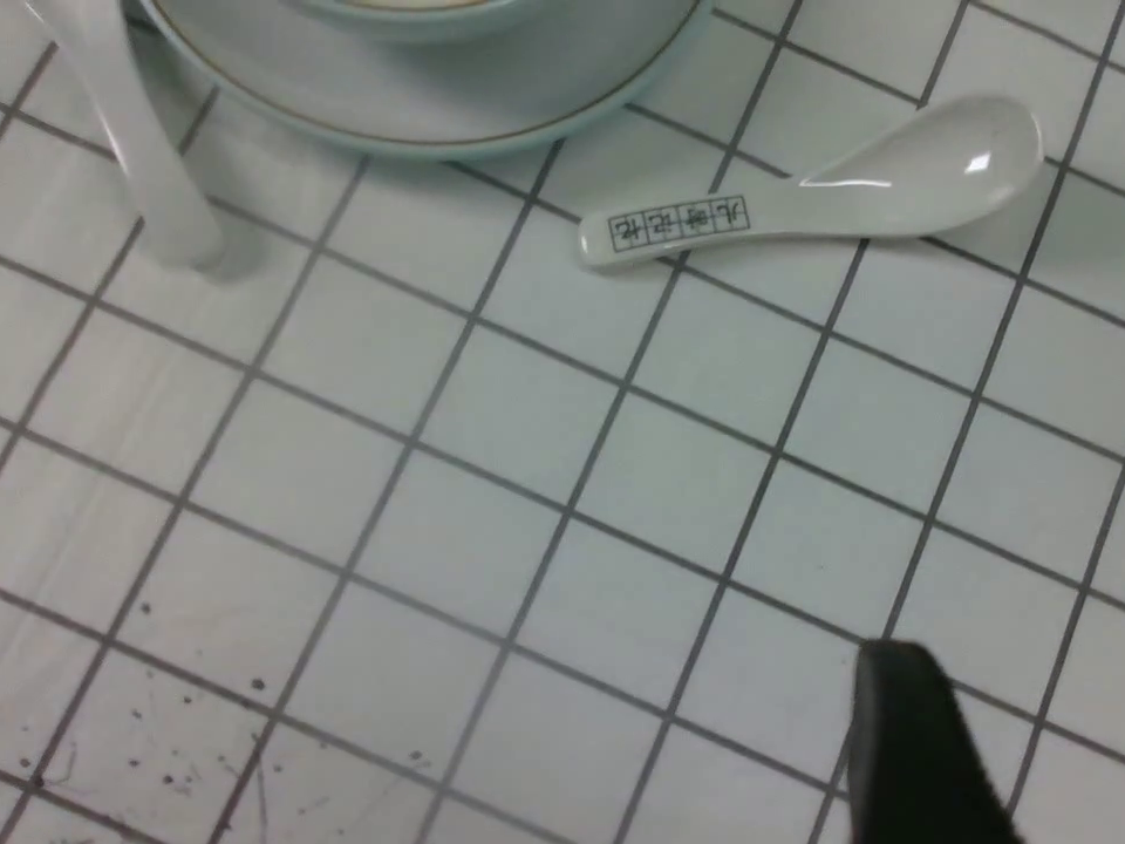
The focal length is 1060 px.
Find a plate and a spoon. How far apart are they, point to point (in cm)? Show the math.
Plate: at (478, 97), depth ≈ 30.7 cm
Spoon: at (947, 168), depth ≈ 30.9 cm
Offset in the image plane ≈ 13.7 cm
Depth offset = 30.9 − 30.7 = 0.2 cm
Distance = √(offset in the image plane² + depth offset²) = √(13.7² + 0.2²) = 13.7 cm
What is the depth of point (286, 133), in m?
0.312
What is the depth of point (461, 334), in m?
0.306
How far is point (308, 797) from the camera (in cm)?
27.8
